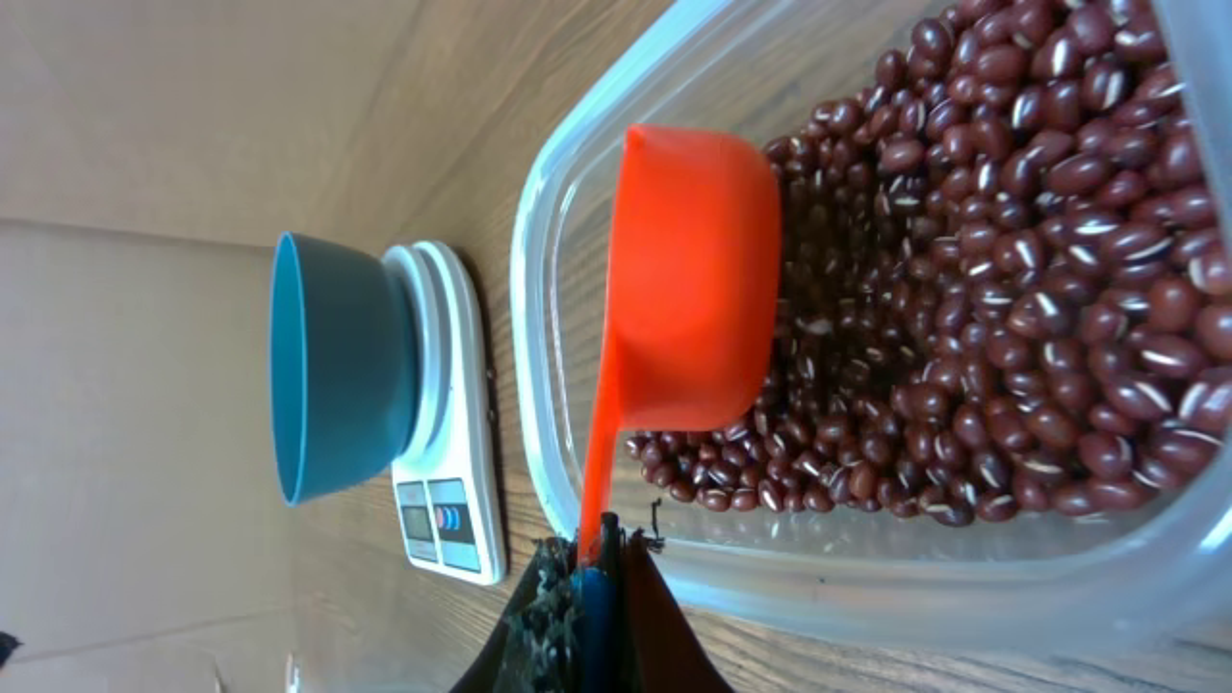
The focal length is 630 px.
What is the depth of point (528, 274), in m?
0.180
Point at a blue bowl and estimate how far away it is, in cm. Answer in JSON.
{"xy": [343, 376], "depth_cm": 32.7}
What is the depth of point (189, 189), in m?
0.813
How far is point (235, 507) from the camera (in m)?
1.044
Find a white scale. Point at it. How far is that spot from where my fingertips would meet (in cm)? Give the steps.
Where the fingertips would meet: at (609, 573), depth ≈ 9.5 cm
White scale: at (447, 499), depth ≈ 38.0 cm
Forward = object depth - fingertip depth = 38.0 - 9.5 = 28.5 cm
Right of the fingertips ≈ -9.9 cm
Down from the fingertips ≈ 6.0 cm
Straight-line distance = √(forward² + right² + down²) = √(28.5² + (-9.9)² + 6.0²) = 30.8 cm
